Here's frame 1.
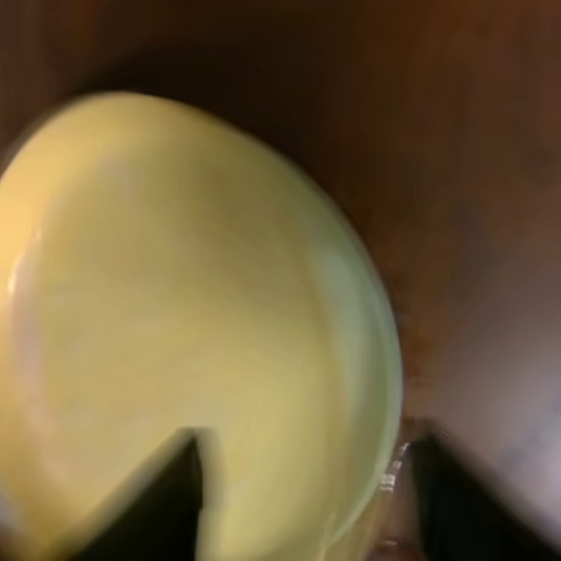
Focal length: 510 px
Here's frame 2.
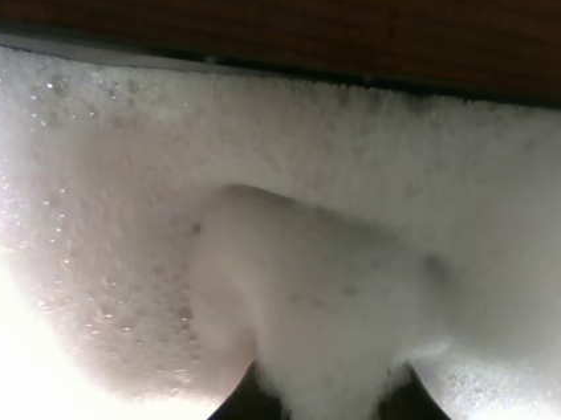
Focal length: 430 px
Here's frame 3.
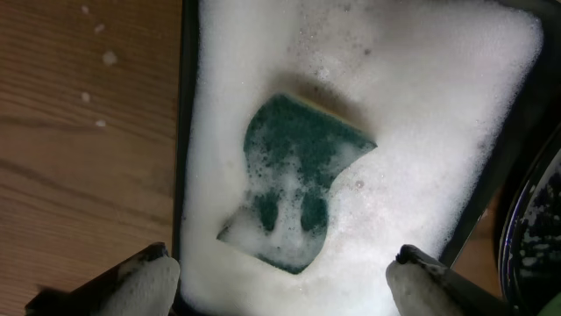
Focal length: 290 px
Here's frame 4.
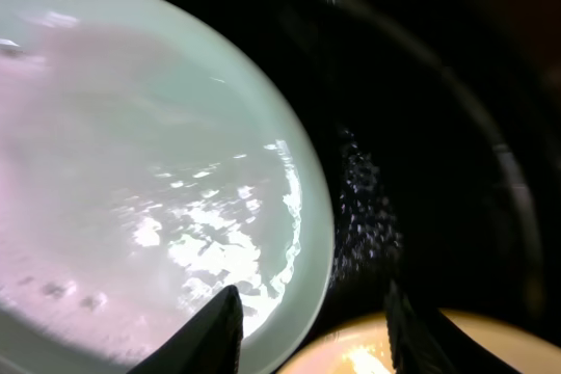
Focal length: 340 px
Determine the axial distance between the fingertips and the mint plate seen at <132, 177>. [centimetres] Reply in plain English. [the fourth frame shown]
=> In the gripper's forward direction, the gap from the tips to the mint plate seen at <132, 177> measures 7.0 centimeters.
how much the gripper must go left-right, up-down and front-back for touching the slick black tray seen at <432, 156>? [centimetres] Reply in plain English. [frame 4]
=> The hand-frame displacement from the fingertips to the slick black tray seen at <432, 156> is 5.6 centimeters right, 2.1 centimeters up and 7.1 centimeters forward.
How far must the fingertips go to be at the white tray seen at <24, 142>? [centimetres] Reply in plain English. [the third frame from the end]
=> From the end effector fingertips to the white tray seen at <24, 142> it is 7.3 centimeters.
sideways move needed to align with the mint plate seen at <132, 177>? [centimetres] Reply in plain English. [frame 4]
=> Taken left-right from the claw, the mint plate seen at <132, 177> is located 8.0 centimeters left.
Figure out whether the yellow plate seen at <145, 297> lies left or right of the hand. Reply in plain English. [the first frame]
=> To line up with the yellow plate seen at <145, 297>, the gripper must shift left.
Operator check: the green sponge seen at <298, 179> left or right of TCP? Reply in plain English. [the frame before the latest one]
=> To grasp the green sponge seen at <298, 179>, the jaws have to slide right.
